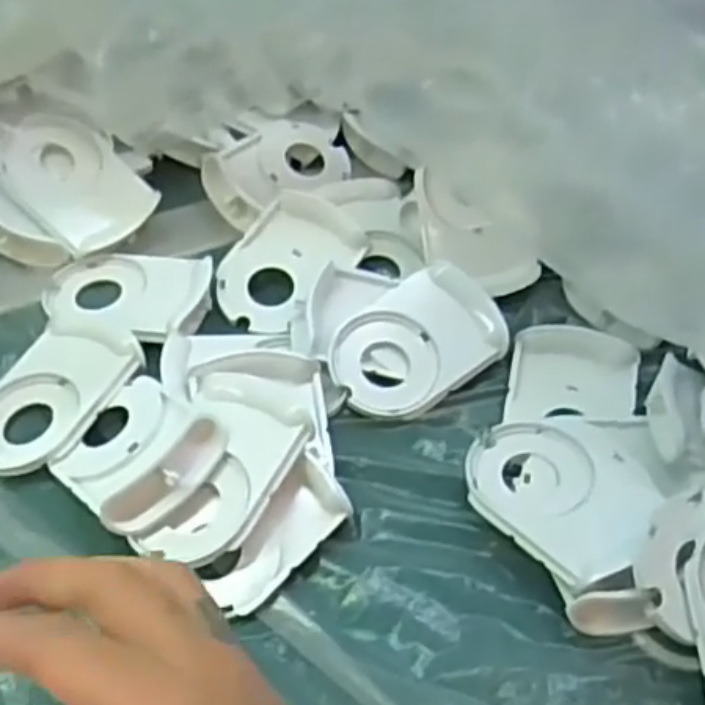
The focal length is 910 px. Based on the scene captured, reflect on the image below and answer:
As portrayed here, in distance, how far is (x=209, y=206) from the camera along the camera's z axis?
0.517 meters

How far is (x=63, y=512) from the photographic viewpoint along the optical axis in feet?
1.219

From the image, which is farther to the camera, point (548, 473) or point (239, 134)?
point (239, 134)

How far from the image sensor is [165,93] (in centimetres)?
50.1

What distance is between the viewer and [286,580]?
351 millimetres

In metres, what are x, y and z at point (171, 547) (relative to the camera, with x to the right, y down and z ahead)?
(-0.070, 0.075, 0.349)

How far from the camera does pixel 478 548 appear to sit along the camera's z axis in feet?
1.199

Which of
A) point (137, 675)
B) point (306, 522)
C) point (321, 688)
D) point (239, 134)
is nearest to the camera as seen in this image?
point (137, 675)

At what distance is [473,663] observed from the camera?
332mm

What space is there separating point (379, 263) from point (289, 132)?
0.339ft

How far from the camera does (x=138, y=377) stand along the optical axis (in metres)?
0.405

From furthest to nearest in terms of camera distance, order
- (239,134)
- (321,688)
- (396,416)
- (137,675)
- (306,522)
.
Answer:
(239,134) > (396,416) > (306,522) > (321,688) > (137,675)

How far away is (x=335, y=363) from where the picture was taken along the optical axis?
419 millimetres

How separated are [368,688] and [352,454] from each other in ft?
0.359

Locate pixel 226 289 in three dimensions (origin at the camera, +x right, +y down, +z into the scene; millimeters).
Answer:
(-63, -31, 458)

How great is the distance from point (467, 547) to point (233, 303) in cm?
17.2

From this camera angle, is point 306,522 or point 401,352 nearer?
point 306,522

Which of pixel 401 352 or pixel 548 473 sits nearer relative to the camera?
pixel 548 473

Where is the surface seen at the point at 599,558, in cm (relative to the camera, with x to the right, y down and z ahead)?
(9.2, 7.6, 33.4)

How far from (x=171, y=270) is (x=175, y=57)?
118 mm

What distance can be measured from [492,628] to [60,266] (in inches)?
11.27

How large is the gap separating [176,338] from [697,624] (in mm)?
254

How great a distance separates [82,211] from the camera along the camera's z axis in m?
0.488
